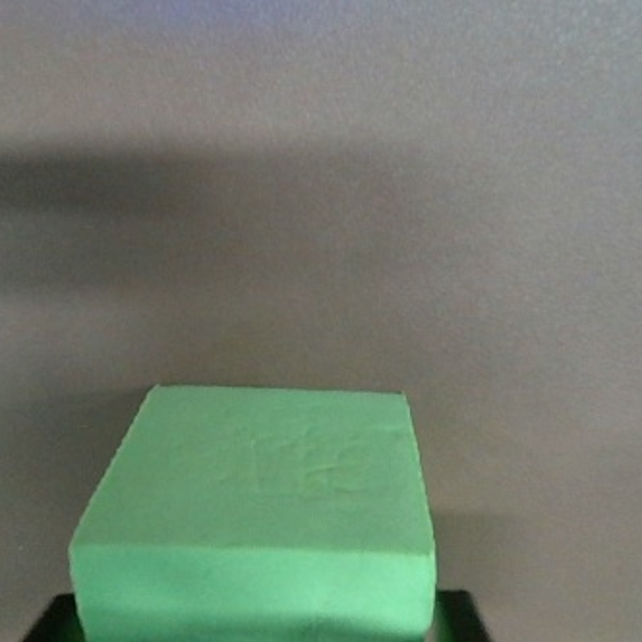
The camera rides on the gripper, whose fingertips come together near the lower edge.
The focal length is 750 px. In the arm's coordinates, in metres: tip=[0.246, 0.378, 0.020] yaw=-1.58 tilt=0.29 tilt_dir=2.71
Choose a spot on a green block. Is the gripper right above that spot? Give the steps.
Green block: pixel (250, 639)
Going straight down, the gripper lands at: (265, 615)
Offset right in the image ≈ 0.004 m
Offset up in the image ≈ 0.024 m (measured in the arm's xy plane; from this camera angle, the point appears below the landing spot)
Image right, in the arm's axes = (cos(yaw), sin(yaw)) = (cos(-1.58), sin(-1.58)) = (-0.009, -1.000)
Image up, in the arm's axes = (-sin(yaw), cos(yaw)) = (1.000, -0.009)
Move = offset right * image right + offset up * image up = 0.004 * (-0.009, -1.000) + 0.024 * (1.000, -0.009) = (0.024, -0.004) m
Target = tip + move = (0.246, 0.378) + (0.024, -0.004) = (0.270, 0.374) m
Distance to move = sqrt(0.024^2 + (-0.004)^2) = 0.024 m
Lined up (within 0.02 m)? 0.024 >= 0.02, so no
